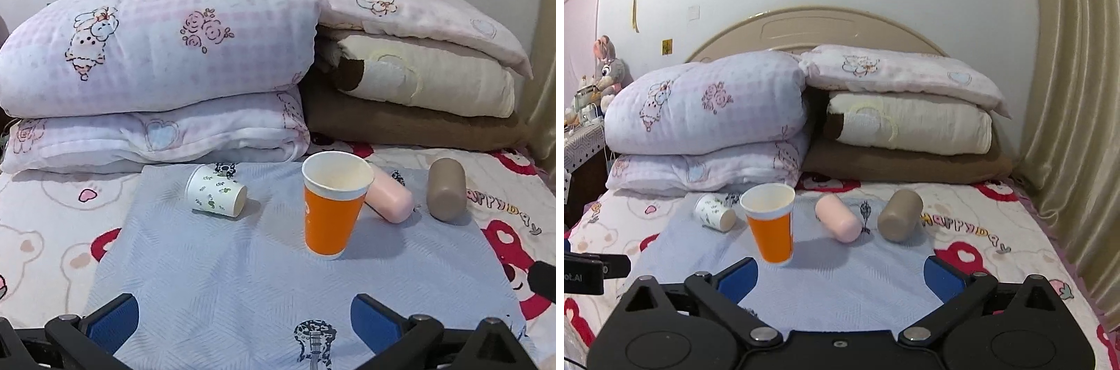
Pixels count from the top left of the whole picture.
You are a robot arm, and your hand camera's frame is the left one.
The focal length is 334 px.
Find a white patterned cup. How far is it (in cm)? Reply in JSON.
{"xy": [216, 196], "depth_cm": 48.7}
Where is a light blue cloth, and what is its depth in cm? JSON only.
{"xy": [237, 283], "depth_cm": 42.3}
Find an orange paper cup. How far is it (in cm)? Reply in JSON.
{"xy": [333, 208], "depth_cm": 37.7}
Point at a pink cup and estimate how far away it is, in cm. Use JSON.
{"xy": [389, 198], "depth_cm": 47.4}
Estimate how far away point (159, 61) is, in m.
0.48
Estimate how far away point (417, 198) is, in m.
0.54
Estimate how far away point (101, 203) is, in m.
0.58
